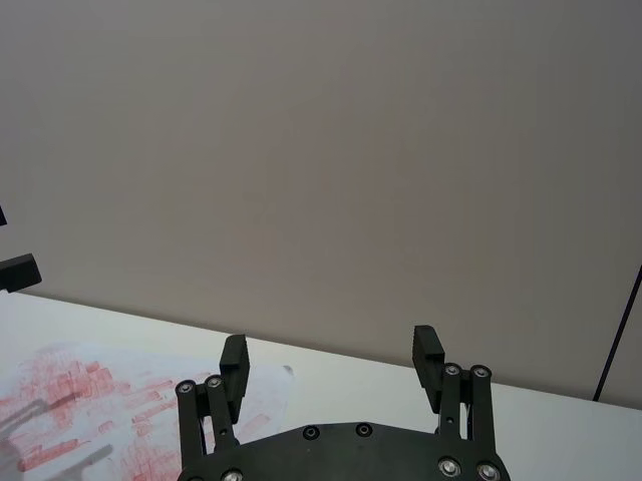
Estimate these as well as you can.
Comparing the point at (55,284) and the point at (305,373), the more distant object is the point at (55,284).
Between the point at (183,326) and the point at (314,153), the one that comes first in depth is the point at (314,153).
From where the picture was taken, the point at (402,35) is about 31.1 cm away.
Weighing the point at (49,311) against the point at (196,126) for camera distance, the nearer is the point at (196,126).
